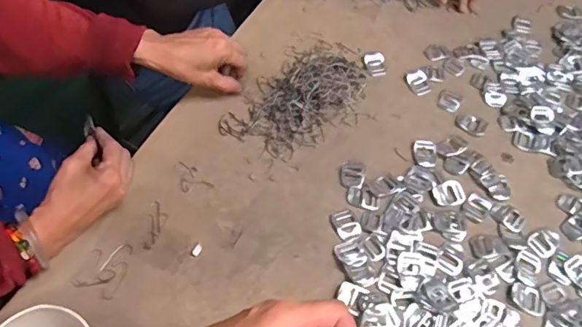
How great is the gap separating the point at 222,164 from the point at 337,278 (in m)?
0.191

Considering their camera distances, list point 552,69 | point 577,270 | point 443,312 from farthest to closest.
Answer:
point 552,69 → point 577,270 → point 443,312

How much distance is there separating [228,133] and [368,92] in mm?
200

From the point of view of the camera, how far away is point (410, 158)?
634mm

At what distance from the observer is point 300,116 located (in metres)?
0.657

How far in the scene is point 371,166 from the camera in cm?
62.3

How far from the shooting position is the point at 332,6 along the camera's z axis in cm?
79.3

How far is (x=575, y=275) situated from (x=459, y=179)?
0.532 feet

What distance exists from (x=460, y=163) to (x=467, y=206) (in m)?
0.059

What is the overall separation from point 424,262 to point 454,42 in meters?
0.373

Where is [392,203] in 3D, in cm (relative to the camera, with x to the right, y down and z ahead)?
(11.9, 4.7, 59.7)

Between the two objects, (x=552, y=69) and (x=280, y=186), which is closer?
(x=280, y=186)

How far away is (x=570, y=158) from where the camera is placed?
2.127 ft

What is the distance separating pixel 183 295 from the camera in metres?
0.519

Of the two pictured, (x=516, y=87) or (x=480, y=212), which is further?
(x=516, y=87)

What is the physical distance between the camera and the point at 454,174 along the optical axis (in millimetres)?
627

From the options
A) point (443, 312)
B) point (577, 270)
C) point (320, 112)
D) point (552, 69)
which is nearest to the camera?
point (443, 312)

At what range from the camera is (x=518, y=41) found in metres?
0.769

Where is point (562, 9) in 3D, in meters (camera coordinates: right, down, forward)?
(0.439, -0.248, 0.823)

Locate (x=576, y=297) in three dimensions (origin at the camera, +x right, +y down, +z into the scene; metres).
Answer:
(0.308, 0.144, 0.550)

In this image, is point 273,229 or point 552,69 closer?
point 273,229

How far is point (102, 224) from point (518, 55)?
2.019 feet

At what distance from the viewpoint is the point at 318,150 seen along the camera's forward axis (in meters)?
0.636
